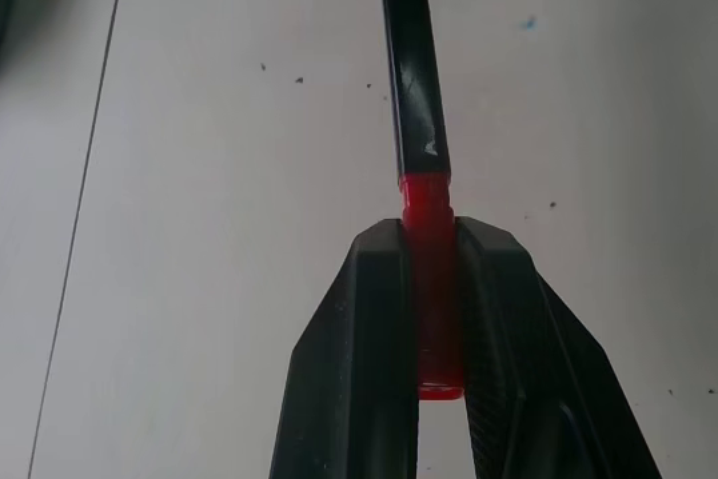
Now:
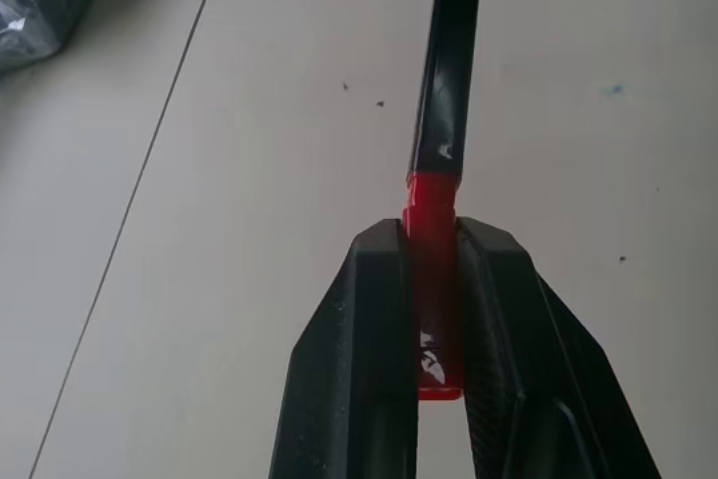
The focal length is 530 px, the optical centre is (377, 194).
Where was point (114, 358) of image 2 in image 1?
[83, 371]
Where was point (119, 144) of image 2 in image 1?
[57, 162]
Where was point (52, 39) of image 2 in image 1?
out of view
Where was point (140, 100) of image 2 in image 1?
[70, 114]
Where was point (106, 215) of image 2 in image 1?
[55, 235]
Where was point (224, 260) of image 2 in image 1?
[170, 259]
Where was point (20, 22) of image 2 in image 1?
out of view
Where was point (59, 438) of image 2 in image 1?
[45, 456]
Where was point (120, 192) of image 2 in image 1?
[65, 210]
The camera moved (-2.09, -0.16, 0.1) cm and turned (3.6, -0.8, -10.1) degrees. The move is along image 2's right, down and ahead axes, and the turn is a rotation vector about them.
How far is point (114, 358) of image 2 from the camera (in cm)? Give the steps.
In image 1: (83, 371)
Lens distortion: small
Without the rotation = (83, 371) rotated by (-3.6, 0.8, 10.1) degrees = (57, 352)
Parallax in x = 57 - 114 = -57 px
Pixels from centre = 57 - 377 = -320 px
Depth = (focal length * move right - pixels from centre * move ahead) / parallax = (530 * (-2.09) - (-320) * 0.1) / (-57) = (-1107.7 - (-32)) / (-57) = -1075.7 / (-57) = 18.9 cm
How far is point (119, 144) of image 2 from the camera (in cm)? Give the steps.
In image 1: (57, 162)
Lens distortion: small
Without the rotation = (57, 162) rotated by (-3.6, 0.8, 10.1) degrees = (76, 141)
Parallax in x = 76 - 119 = -43 px
Pixels from centre = 76 - 377 = -301 px
Depth = (focal length * move right - pixels from centre * move ahead) / parallax = (530 * (-2.09) - (-301) * 0.1) / (-43) = (-1107.7 - (-30.1)) / (-43) = -1077.6 / (-43) = 25.1 cm
